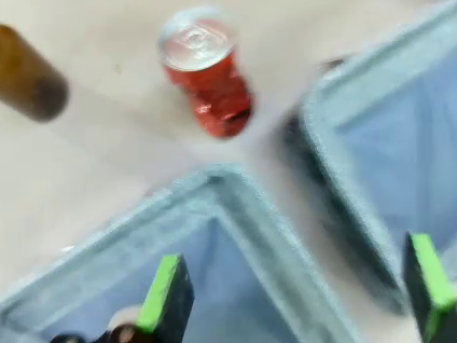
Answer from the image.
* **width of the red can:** 4.3 cm
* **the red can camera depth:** 24.3 cm
